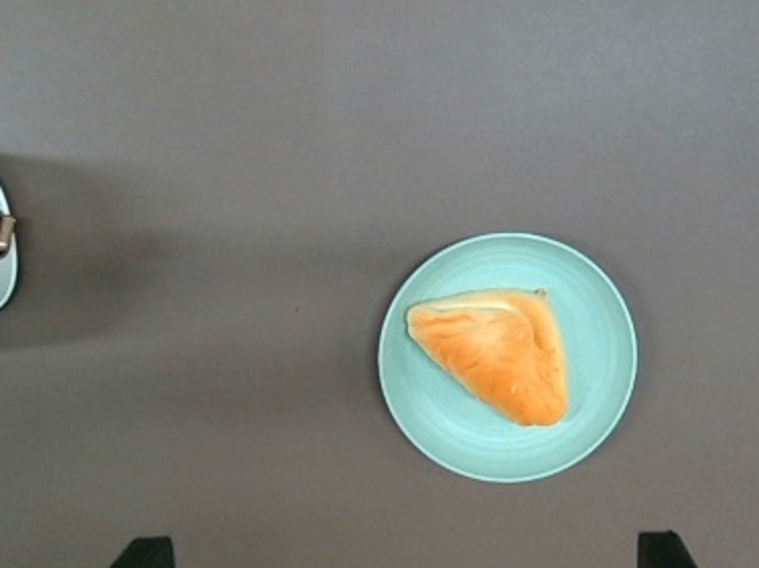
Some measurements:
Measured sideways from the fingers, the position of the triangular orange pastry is 3 centimetres right.
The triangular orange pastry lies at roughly 58 centimetres from the camera.
